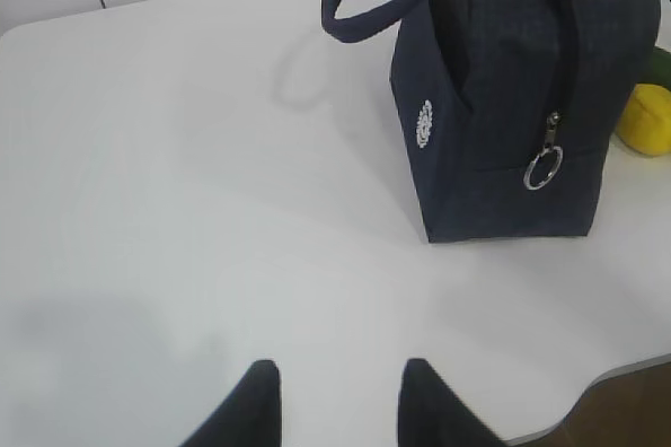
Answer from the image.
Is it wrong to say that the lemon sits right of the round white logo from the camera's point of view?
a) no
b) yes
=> a
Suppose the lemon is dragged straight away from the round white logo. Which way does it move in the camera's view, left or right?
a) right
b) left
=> a
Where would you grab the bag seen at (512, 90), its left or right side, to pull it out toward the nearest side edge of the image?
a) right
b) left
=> a
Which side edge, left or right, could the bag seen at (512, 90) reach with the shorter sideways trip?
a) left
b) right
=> b
